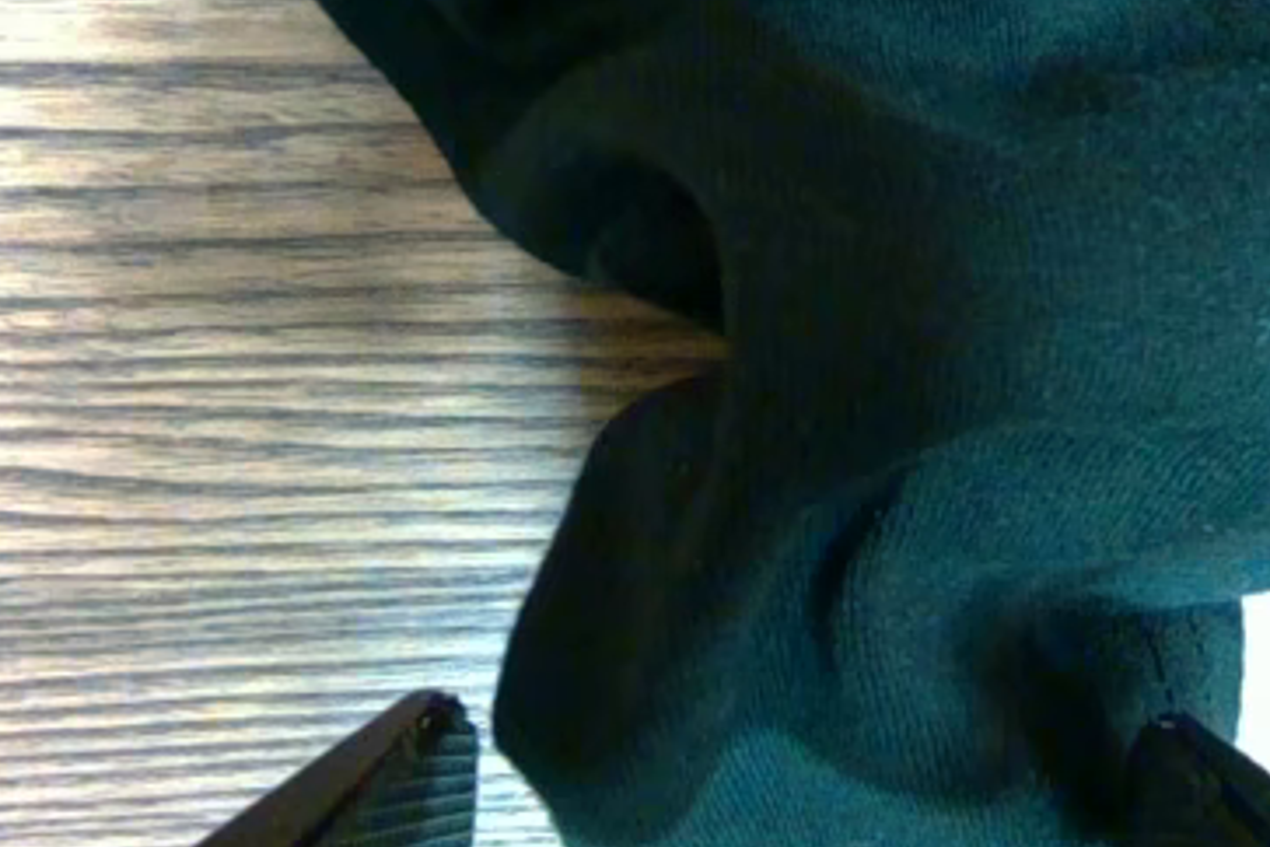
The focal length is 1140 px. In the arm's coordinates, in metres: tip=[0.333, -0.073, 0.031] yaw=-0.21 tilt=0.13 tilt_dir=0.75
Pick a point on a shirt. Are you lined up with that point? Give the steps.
Shirt: pixel (841, 736)
Spot straight below the gripper: (791, 742)
Offset right in the picture ≈ 0.004 m
Offset up in the picture ≈ 0.000 m
Picture right, in the arm's axes = (cos(yaw), sin(yaw)) = (cos(-0.21), sin(-0.21)) = (0.978, -0.208)
Picture up, in the arm's axes = (-sin(yaw), cos(yaw)) = (0.208, 0.978)
Move = offset right * picture right + offset up * picture up = 0.004 * (0.978, -0.208) + 0.000 * (0.208, 0.978) = (0.004, -0.001) m
Goal = tip + move = (0.333, -0.073) + (0.004, -0.001) = (0.337, -0.074) m
Distance to move = sqrt(0.004^2 + (-0.001)^2) = 0.004 m
Lined up (within 0.02 m)? 0.004 < 0.02, so yes
